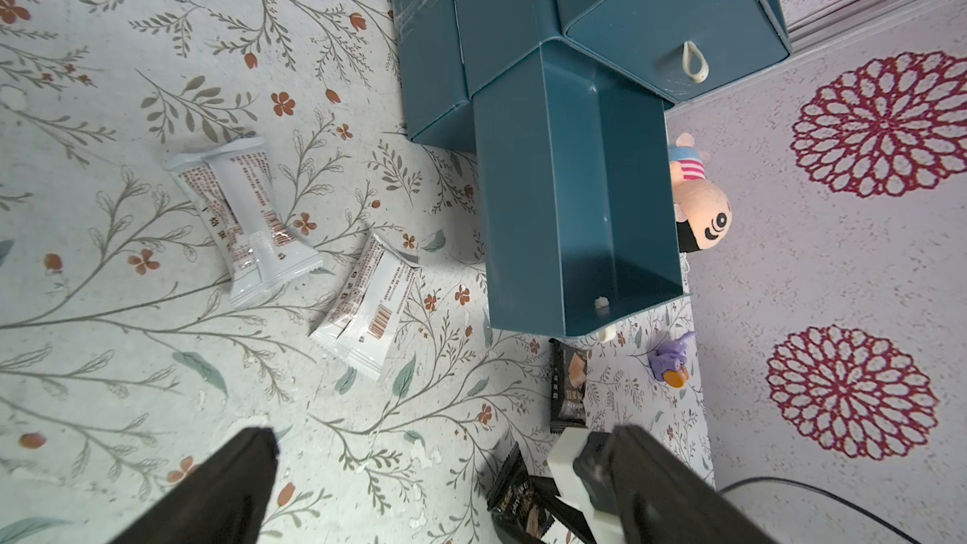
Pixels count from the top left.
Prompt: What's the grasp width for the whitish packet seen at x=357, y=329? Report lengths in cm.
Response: Approximately 4.3 centimetres

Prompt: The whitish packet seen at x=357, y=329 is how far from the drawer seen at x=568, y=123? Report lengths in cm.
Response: Approximately 23.8 centimetres

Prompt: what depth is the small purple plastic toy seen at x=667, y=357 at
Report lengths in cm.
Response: Approximately 51.2 centimetres

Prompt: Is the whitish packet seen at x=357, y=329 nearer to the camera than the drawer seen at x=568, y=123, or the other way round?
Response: The whitish packet

